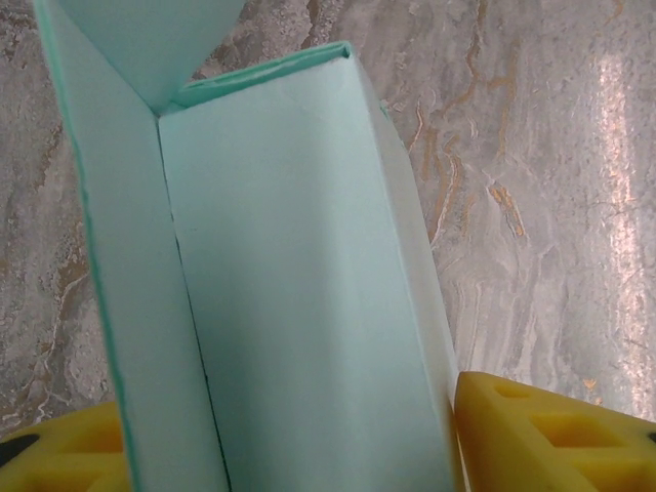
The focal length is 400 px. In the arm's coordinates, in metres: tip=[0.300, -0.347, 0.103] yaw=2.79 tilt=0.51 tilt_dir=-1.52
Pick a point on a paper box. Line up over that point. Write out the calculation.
Paper box: at (298, 288)
Spot straight below the gripper: (338, 397)
Offset right in the picture ~ -0.001 m
Offset up in the picture ~ 0.027 m
Picture right, in the arm's axes = (cos(yaw), sin(yaw)) = (cos(2.79), sin(2.79)) = (-0.939, 0.344)
Picture up, in the arm's axes = (-sin(yaw), cos(yaw)) = (-0.344, -0.939)
Move = offset right * picture right + offset up * picture up = -0.001 * (-0.939, 0.344) + 0.027 * (-0.344, -0.939) = (-0.008, -0.026) m
Goal = tip + move = (0.300, -0.347) + (-0.008, -0.026) = (0.292, -0.373) m
Distance to move = sqrt((-0.008)**2 + (-0.026)**2) = 0.027 m
Lined up before the move (within 0.02 m)? 0.027 >= 0.02, so no
